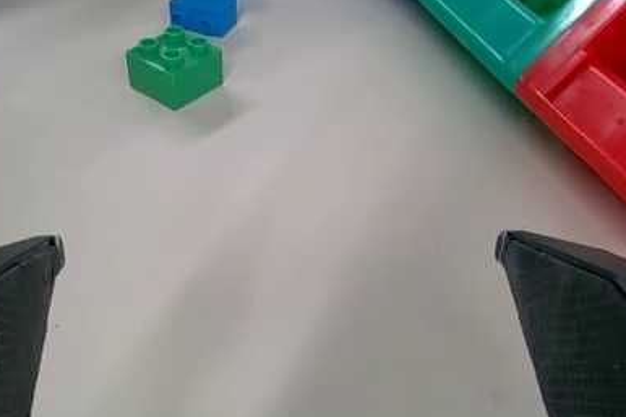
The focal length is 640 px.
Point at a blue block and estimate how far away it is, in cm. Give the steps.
Position in the image: (203, 12)
Opposite edges: (169, 6), (236, 17)
Span in the image = √((236 − 169)² + (17 − 6)²) = 68 px
True span ≈ 3.5 cm
Distance from the camera = focal length × true span ÷ span in the image = 640 × 3.5 ÷ 68 = 32.9 cm
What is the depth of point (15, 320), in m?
0.082
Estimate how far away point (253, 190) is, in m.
0.249
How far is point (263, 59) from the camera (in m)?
0.321
